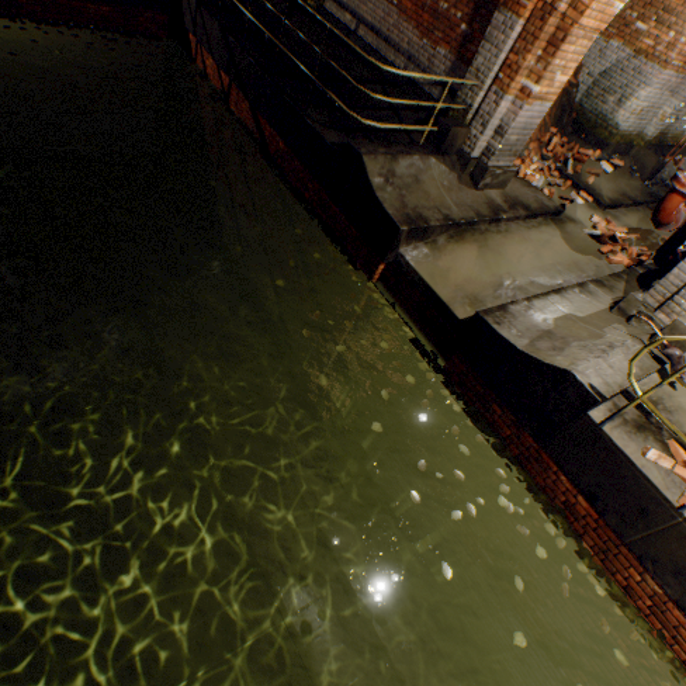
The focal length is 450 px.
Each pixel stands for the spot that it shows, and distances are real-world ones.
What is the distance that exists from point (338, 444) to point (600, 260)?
5851 mm

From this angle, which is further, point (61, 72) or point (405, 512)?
point (61, 72)

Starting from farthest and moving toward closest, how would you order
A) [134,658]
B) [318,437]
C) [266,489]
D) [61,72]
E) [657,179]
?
[657,179] → [61,72] → [318,437] → [266,489] → [134,658]

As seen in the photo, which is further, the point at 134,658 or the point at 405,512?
the point at 405,512

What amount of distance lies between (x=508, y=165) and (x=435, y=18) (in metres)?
2.80

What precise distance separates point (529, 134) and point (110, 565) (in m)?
9.96

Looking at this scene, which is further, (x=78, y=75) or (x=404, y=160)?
(x=78, y=75)

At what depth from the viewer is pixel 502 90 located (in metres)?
7.29

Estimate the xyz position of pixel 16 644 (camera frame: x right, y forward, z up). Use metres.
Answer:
(-4.67, 5.99, -4.30)

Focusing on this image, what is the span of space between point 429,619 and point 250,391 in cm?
534

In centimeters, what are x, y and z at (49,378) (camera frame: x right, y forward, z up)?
(-592, 866, -72)

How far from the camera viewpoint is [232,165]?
1028cm

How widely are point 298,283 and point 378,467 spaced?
12.9ft

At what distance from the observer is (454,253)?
23.2 ft

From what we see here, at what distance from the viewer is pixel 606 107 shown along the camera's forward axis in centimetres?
1098

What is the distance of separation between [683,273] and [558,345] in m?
2.03

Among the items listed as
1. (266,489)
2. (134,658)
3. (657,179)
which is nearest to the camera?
(134,658)

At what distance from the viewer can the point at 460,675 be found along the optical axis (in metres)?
7.10

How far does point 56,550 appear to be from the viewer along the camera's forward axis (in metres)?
6.89

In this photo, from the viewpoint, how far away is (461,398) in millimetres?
6325

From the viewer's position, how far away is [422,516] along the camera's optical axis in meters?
7.62

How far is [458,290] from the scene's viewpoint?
21.7 ft

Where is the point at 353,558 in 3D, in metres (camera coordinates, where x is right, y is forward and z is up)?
(0.16, 7.92, -3.84)
